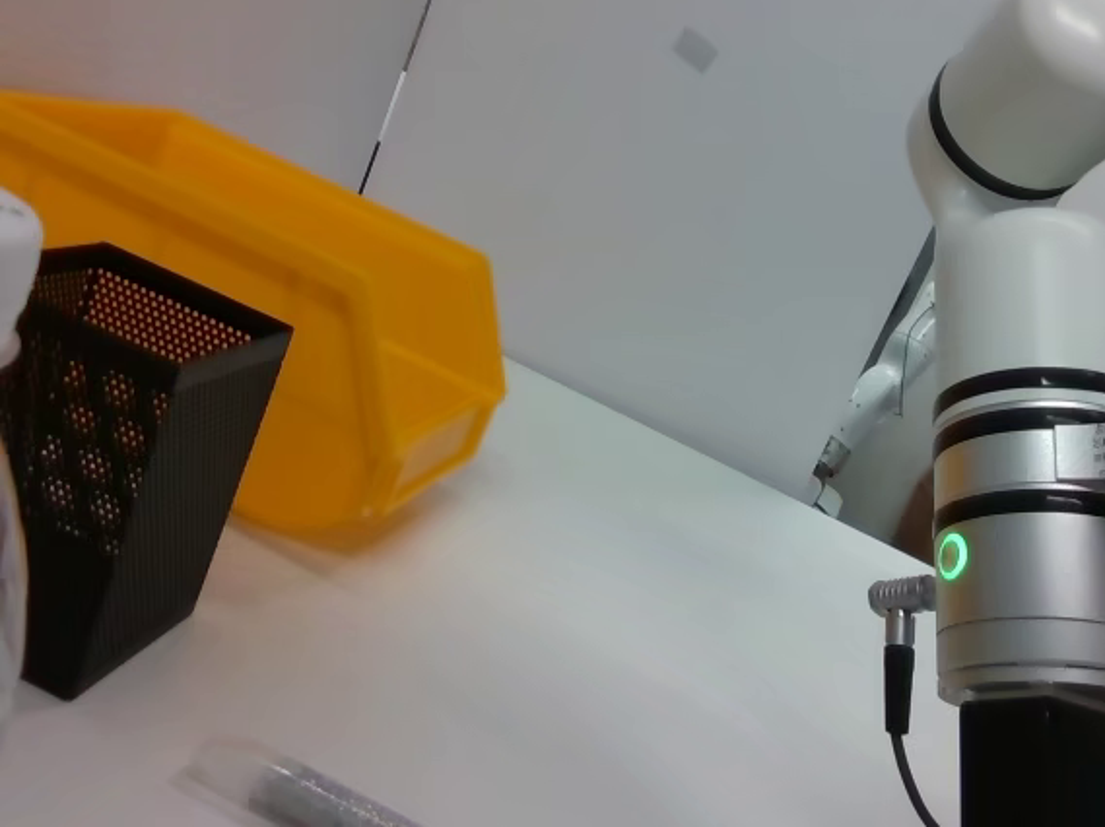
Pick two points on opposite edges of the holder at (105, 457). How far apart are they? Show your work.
True span ~ 13.1 cm
Opposite edges: (29, 681), (175, 274)
Apparent span = sqrt((175 - 29)**2 + (681 - 274)**2) = 432 px
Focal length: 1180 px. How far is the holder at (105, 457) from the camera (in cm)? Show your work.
Depth = focal length * true span / apparent span = 1180 * 13.1 / 432 = 35.8 cm
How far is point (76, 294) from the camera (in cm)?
38.6
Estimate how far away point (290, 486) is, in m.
0.47
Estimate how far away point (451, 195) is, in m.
0.90
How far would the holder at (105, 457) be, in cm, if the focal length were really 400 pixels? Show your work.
Depth = focal length * true span / apparent span = 400 * 13.1 / 432 = 12.1 cm
